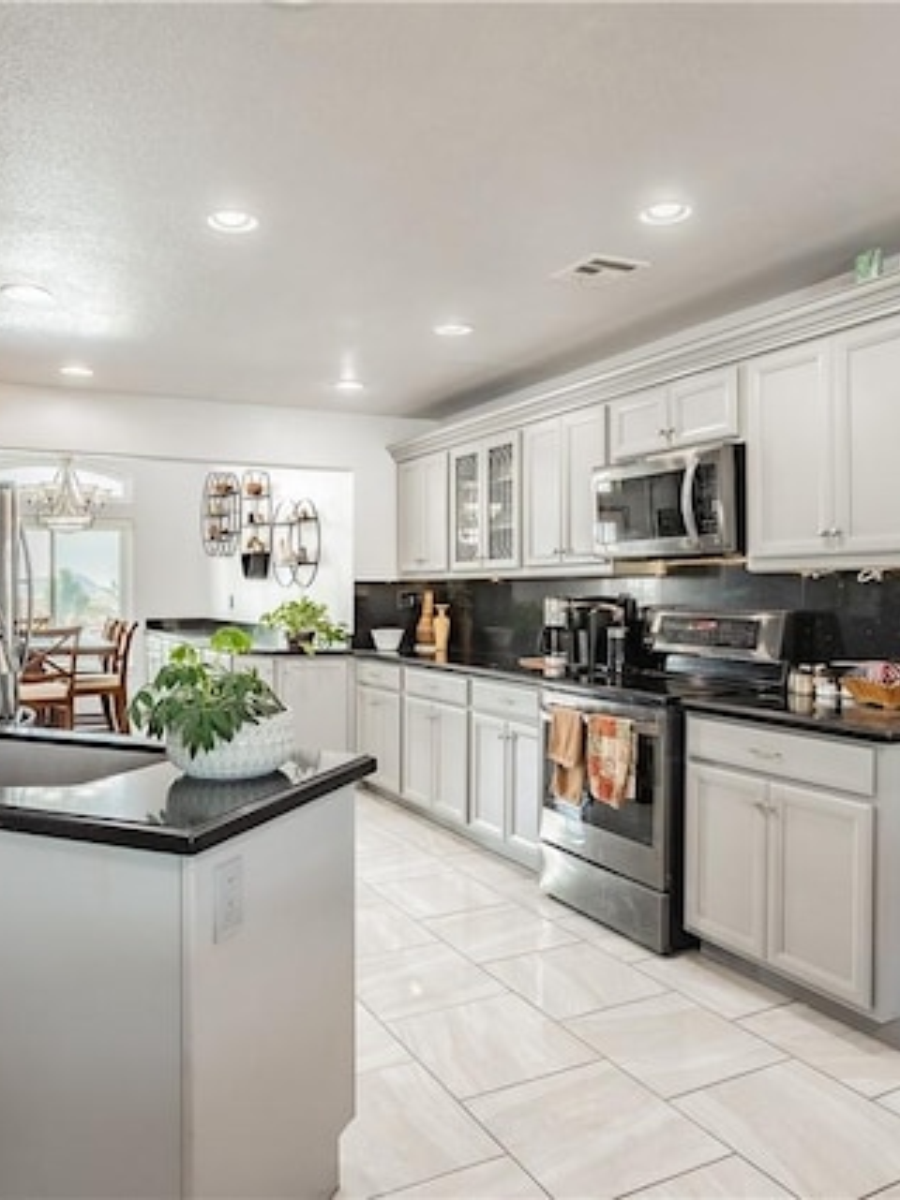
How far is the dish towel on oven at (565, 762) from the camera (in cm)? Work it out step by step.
Endpoints: (564, 706), (566, 803)
True span ≈ 39.0 cm
Span in pixels = √((566 − 564)² + (803 − 706)²) = 97 px
Focal length ≈ 920 px
Depth = focal length × true span / span in pixels = 920 × 39.0 / 97 = 369.9 cm
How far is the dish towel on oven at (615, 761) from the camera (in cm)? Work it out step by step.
Endpoints: (613, 716), (613, 808)
True span ≈ 34.6 cm
Span in pixels = 808 − 716 = 92 px
Depth = focal length × true span / span in pixels = 920 × 34.6 / 92 = 346.0 cm
